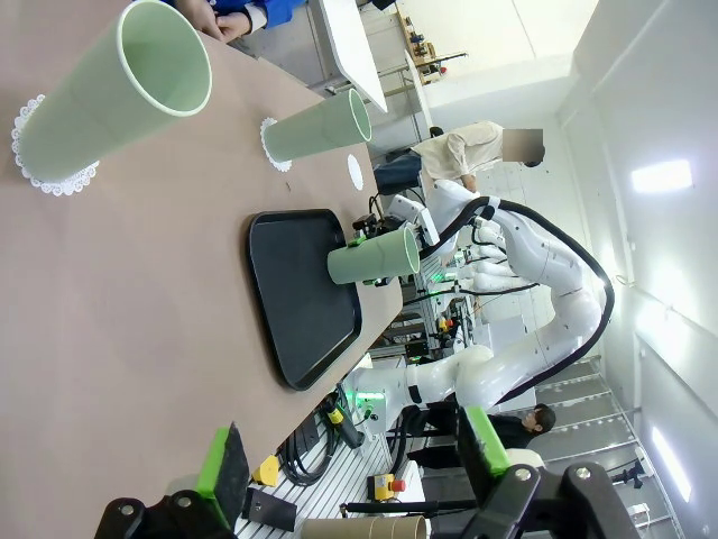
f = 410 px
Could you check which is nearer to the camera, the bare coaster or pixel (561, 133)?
The bare coaster
